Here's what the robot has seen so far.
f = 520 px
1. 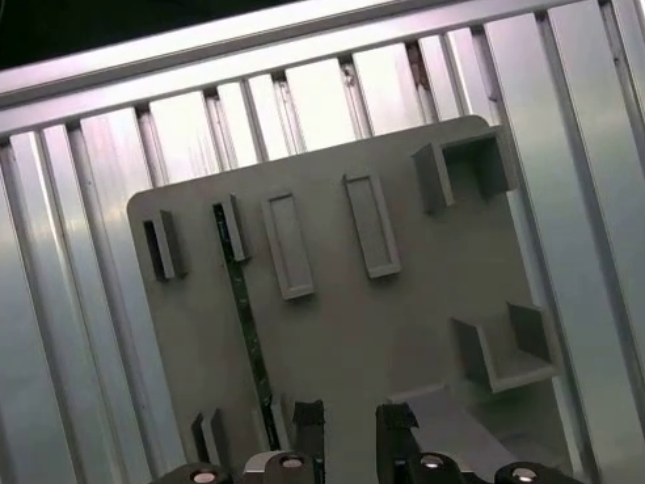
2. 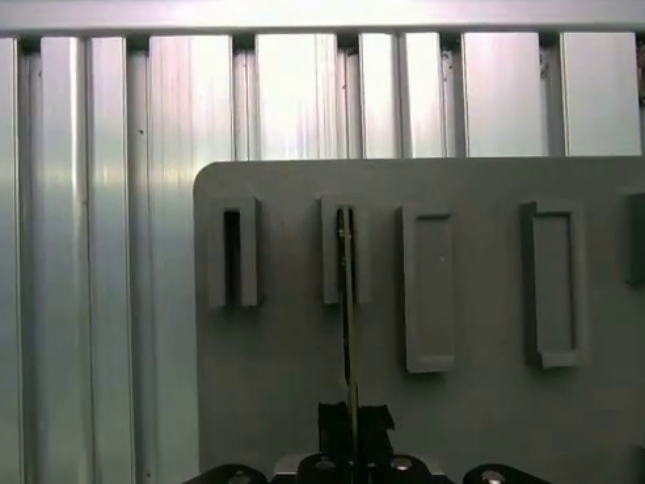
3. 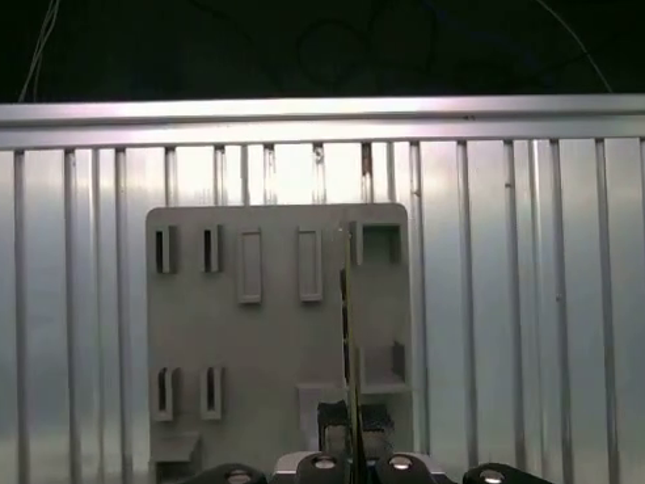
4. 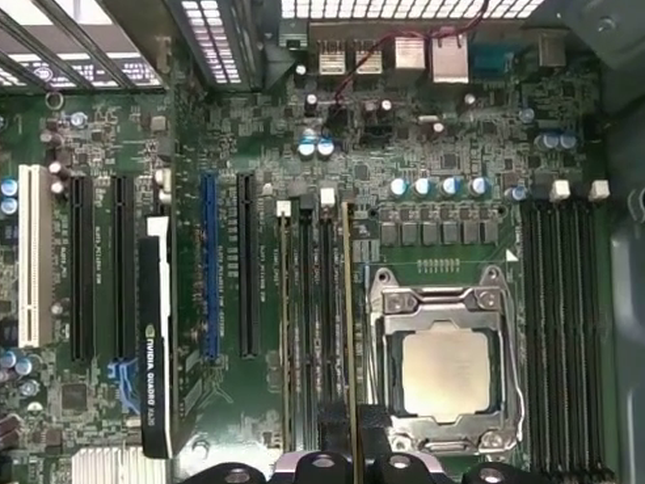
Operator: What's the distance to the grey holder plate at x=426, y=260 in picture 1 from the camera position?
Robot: 29 centimetres
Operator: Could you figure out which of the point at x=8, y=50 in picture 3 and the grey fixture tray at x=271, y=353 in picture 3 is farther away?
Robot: the point at x=8, y=50 in picture 3
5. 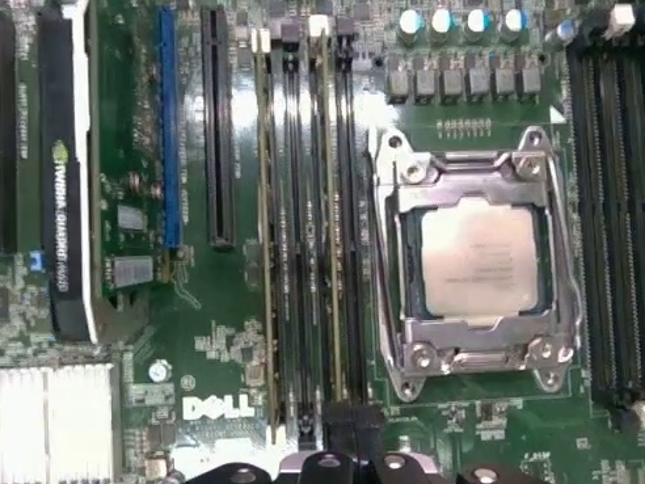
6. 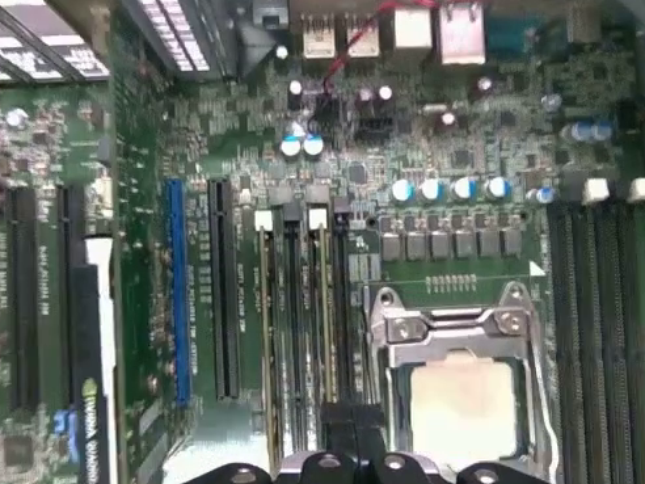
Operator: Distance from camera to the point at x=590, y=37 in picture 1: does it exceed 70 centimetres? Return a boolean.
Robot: false
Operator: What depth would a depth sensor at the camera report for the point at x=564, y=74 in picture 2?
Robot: 20 centimetres
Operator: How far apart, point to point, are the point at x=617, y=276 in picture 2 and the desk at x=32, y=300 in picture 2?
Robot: 22 centimetres
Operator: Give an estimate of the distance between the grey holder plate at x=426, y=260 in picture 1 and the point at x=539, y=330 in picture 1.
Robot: 7 centimetres
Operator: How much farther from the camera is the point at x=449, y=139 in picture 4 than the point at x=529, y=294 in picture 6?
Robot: 4 centimetres
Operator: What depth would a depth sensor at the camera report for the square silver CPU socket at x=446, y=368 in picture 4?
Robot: 26 centimetres
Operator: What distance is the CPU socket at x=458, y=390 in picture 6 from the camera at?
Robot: 21 centimetres
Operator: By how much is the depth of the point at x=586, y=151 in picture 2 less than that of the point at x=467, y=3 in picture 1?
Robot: 10 centimetres
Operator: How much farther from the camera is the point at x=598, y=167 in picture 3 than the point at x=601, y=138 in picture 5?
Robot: 23 centimetres
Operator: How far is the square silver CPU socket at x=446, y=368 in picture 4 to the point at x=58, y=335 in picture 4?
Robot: 19 centimetres
